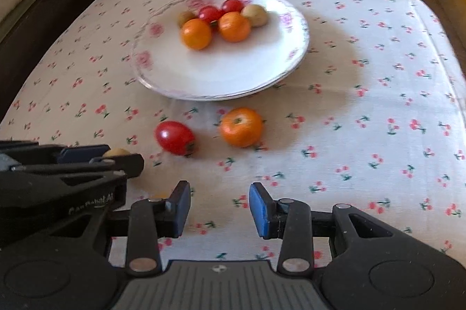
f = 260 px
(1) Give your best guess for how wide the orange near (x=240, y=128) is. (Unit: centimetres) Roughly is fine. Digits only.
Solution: 3
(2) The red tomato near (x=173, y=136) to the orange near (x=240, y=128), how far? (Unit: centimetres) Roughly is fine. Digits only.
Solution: 6
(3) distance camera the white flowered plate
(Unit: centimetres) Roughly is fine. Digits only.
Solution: 26
